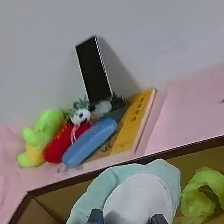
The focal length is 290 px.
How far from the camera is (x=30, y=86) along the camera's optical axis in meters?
0.879

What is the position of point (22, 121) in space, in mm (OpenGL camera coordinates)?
(-308, -28, -968)

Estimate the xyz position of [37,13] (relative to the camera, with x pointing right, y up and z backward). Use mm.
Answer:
(-199, 267, -736)

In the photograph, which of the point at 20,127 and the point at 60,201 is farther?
the point at 20,127

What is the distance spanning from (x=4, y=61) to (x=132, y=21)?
420 millimetres

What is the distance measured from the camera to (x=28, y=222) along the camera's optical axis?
0.409m

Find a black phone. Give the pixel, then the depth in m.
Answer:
(94,70), 0.728 m

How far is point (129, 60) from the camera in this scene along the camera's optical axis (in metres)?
0.739

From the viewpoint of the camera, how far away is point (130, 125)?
66.1 cm

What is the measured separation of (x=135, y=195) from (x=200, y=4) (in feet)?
1.882

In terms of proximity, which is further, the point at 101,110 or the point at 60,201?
the point at 101,110

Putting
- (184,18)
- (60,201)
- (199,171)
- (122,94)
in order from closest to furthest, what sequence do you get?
(199,171) < (60,201) < (184,18) < (122,94)

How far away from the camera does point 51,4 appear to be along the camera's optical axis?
709 mm

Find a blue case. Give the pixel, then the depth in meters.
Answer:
(88, 141), 0.649 meters

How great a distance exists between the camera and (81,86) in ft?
2.700

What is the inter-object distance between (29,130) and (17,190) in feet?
0.532

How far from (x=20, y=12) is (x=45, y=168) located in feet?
1.414

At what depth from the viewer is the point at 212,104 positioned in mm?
559

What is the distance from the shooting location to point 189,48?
671 millimetres
